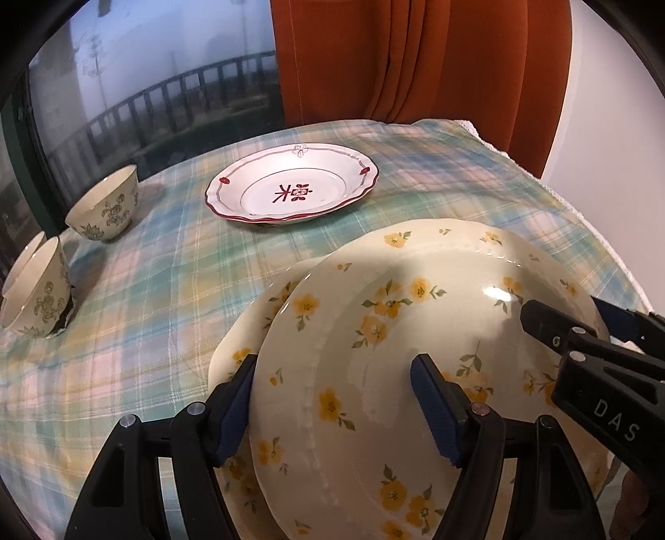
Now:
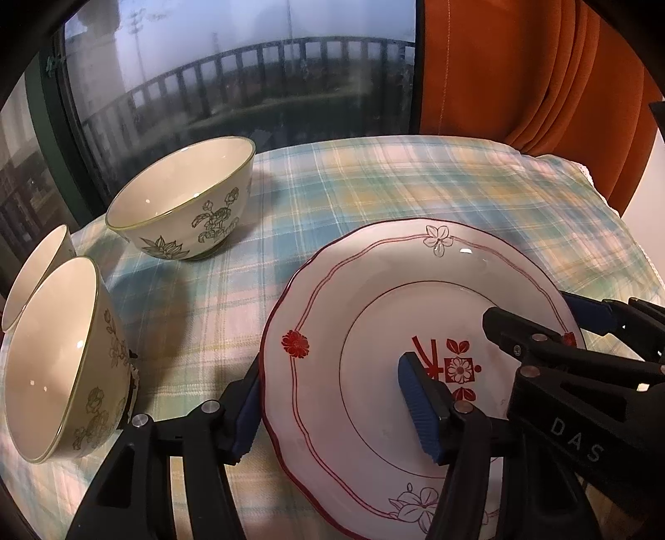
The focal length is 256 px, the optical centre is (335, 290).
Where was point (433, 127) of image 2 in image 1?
[297, 120]
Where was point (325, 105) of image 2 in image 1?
[224, 122]
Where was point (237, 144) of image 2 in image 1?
[130, 169]
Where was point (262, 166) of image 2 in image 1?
[160, 179]
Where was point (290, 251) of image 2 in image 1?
[155, 225]
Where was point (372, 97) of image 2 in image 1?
[261, 107]
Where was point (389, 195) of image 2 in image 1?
hidden
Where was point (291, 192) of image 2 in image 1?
[170, 193]
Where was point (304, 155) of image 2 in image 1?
[187, 166]
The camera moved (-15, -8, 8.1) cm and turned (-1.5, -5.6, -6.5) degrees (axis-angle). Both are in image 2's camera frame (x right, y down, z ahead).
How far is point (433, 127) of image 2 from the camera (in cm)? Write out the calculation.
Same point in image 1: (297, 120)
Lens distortion: too large to triangulate
Depth ≈ 32.1 cm
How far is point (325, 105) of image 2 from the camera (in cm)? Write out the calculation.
Same point in image 1: (224, 122)
Lens distortion: too large to triangulate
Depth ≈ 39.5 cm
